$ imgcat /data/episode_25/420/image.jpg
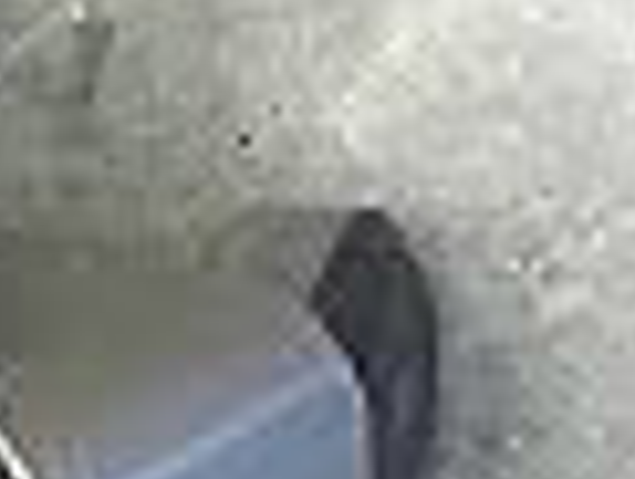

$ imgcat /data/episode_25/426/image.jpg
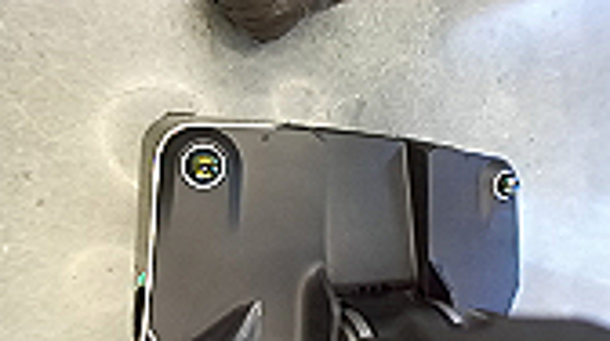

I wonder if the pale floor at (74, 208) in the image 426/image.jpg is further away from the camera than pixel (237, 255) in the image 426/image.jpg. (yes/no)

yes

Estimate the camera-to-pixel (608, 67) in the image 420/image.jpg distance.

15.6 inches

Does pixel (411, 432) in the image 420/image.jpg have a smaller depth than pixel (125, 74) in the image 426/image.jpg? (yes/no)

yes

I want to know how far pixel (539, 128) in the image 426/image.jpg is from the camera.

44.3 inches

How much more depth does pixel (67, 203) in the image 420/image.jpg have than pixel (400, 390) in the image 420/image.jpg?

5.7 inches

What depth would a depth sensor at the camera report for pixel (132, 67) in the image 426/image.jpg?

25.0 inches

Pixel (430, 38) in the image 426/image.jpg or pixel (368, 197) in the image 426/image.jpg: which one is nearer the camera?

pixel (368, 197) in the image 426/image.jpg

